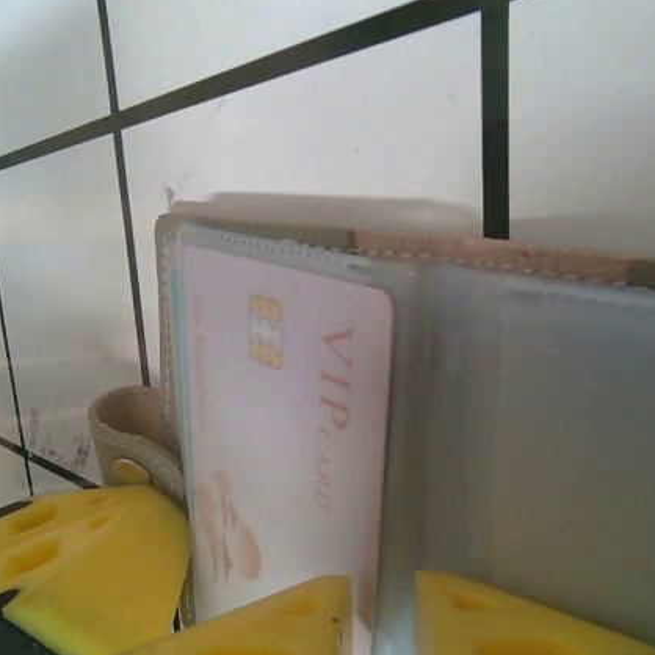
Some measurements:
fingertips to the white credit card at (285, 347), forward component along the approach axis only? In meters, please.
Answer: 0.019 meters
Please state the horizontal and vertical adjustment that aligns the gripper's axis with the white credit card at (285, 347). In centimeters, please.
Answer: left: 1.5 centimeters and up: 3.4 centimeters
